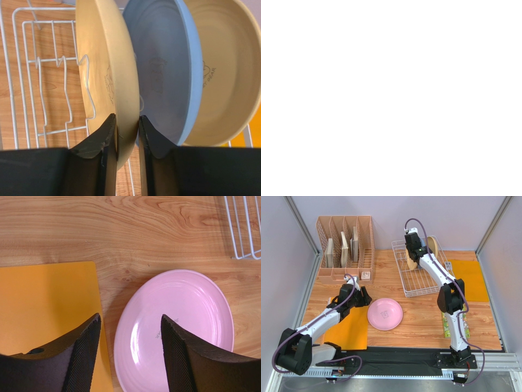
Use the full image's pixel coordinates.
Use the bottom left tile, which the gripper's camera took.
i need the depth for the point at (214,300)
I'd say 26.8 centimetres.
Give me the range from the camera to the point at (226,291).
31.0 centimetres or so.
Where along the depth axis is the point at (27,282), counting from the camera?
Approximately 18.9 centimetres.
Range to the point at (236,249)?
Approximately 32.1 centimetres.
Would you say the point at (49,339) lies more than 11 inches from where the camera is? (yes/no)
no
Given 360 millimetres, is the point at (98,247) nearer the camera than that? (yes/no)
yes
